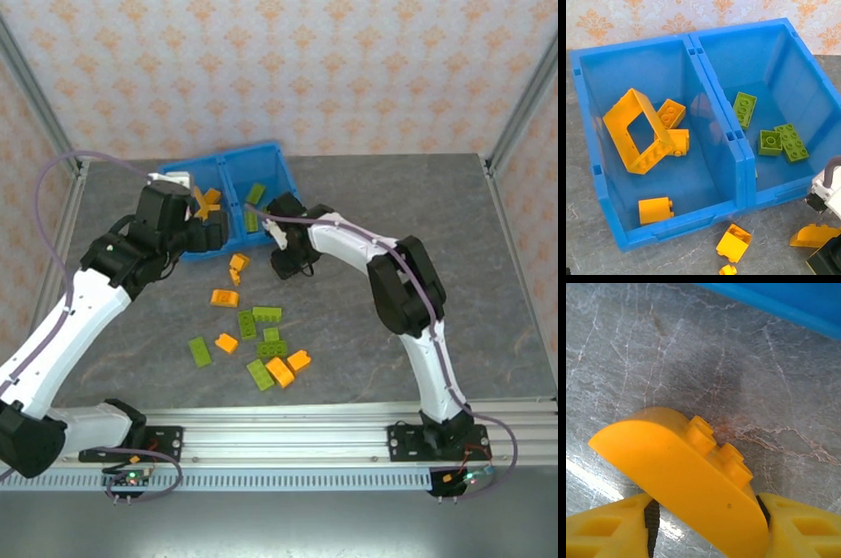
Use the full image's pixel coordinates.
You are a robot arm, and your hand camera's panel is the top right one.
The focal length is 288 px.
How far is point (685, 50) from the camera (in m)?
0.373
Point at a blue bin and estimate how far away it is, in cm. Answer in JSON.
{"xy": [676, 222], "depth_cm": 32.3}
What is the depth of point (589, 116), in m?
0.309
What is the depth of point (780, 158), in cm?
43.8
